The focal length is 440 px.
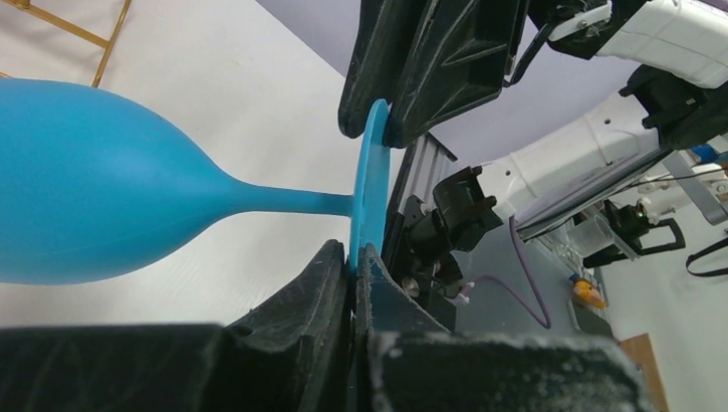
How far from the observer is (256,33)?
68.8cm

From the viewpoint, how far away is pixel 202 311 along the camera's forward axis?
39.6 cm

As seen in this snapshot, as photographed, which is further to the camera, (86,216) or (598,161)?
(598,161)

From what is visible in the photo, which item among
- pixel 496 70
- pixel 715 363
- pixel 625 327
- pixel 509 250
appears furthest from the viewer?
pixel 625 327

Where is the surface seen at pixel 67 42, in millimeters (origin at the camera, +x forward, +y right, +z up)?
(457, -314, 173)

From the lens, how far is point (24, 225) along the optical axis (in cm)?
11.4

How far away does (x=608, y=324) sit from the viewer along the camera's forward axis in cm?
92.5

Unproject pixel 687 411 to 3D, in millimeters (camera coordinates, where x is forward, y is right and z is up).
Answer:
(2084, 1566, -994)

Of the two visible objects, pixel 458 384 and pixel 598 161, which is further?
pixel 598 161

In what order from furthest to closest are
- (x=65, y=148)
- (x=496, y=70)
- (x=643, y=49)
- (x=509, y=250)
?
(x=509, y=250)
(x=643, y=49)
(x=496, y=70)
(x=65, y=148)

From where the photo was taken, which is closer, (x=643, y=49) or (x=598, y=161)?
(x=643, y=49)

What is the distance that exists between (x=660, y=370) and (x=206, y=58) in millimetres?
2697

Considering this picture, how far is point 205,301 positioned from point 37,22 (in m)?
0.341

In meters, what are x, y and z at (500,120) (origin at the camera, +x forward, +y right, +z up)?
(0.811, 0.256, 0.161)

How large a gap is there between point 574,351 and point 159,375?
1.23 inches

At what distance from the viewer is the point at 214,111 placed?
1.770 ft

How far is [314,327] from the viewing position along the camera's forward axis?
0.254ft

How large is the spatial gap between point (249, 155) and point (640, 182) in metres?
0.739

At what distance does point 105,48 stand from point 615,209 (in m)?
1.478

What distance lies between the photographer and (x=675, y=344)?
7.546ft

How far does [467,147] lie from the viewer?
33.98 inches

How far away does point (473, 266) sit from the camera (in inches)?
28.31

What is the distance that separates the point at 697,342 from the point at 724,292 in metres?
0.301
